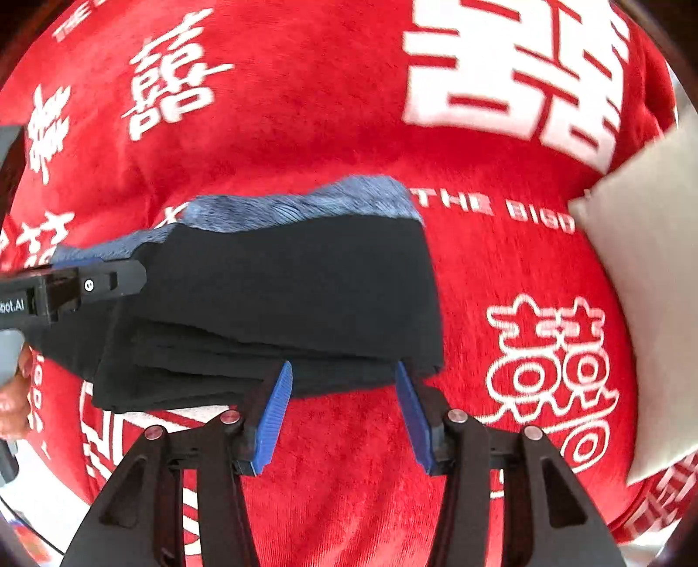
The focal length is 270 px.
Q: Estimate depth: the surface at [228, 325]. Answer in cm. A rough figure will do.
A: 17 centimeters
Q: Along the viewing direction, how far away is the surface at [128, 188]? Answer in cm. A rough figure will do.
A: 32 centimeters
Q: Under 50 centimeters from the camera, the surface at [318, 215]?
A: yes
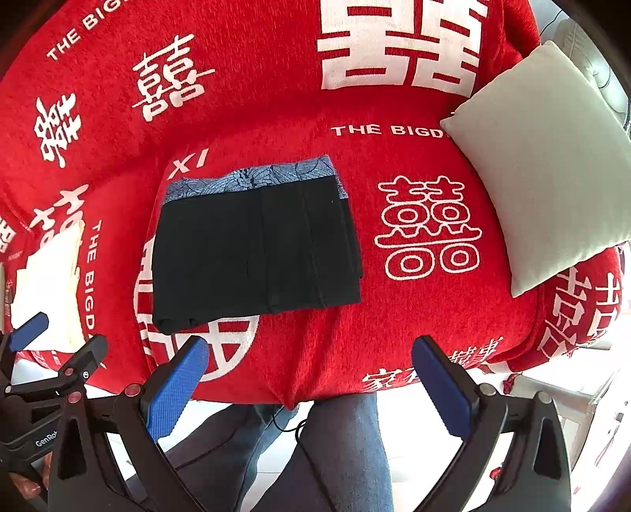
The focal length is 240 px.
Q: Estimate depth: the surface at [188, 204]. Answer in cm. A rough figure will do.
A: 30 centimeters
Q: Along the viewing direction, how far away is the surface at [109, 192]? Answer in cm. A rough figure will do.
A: 44 centimeters
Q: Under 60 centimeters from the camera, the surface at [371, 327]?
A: yes
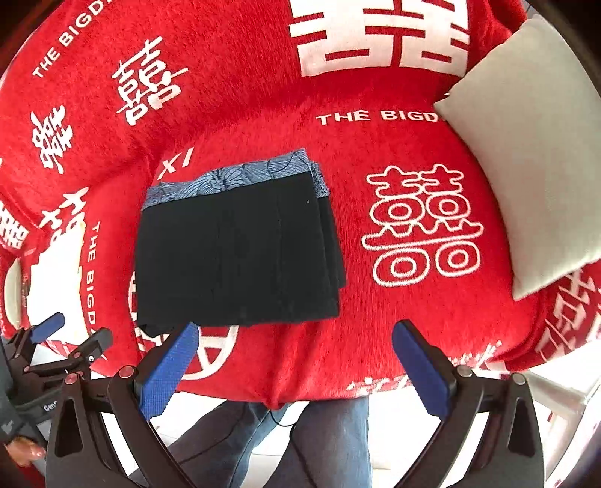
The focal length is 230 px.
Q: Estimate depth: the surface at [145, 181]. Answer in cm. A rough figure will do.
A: 45 centimeters
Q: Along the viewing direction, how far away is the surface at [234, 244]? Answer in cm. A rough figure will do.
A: 26 centimeters
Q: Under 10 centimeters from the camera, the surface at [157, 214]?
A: no
